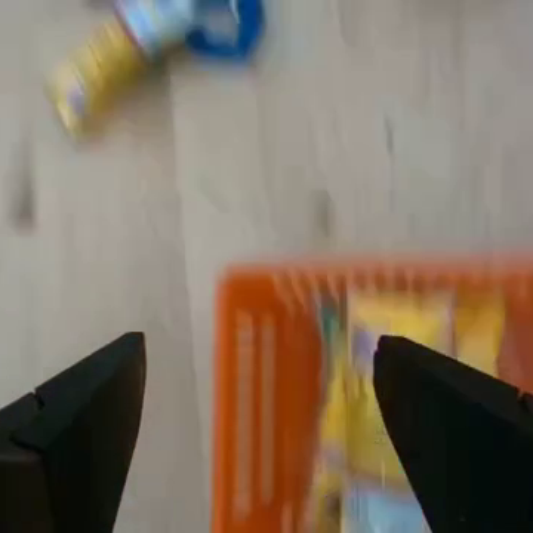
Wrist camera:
1. Would a rightward sideways sweep of the gripper, in the camera's view, be the direction that could clip the yellow coil?
no
2. Where would the yellow coil land, bottom or top, once the image is given a quarter-turn clockwise?
top
